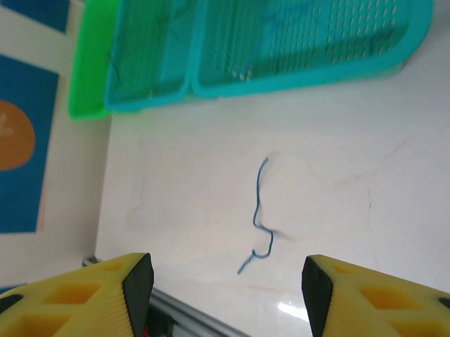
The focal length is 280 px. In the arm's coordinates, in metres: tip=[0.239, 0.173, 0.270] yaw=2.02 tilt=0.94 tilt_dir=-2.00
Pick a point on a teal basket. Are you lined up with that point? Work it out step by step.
Teal basket: pixel (260, 45)
Going straight down, the gripper lands at: (392, 238)
Offset right in the picture ~ -0.144 m
Offset up in the picture ~ 0.281 m
Picture right, in the arm's axes = (cos(yaw), sin(yaw)) = (cos(2.02), sin(2.02)) = (-0.434, 0.901)
Picture up, in the arm's axes = (-sin(yaw), cos(yaw)) = (-0.901, -0.434)
Move = offset right * picture right + offset up * picture up = -0.144 * (-0.434, 0.901) + 0.281 * (-0.901, -0.434) = (-0.191, -0.252) m
Target = tip + move = (0.239, 0.173) + (-0.191, -0.252) = (0.048, -0.079) m
Distance to move = sqrt((-0.191)**2 + (-0.252)**2) = 0.316 m
Lined up (within 0.02 m)? 0.316 >= 0.02, so no
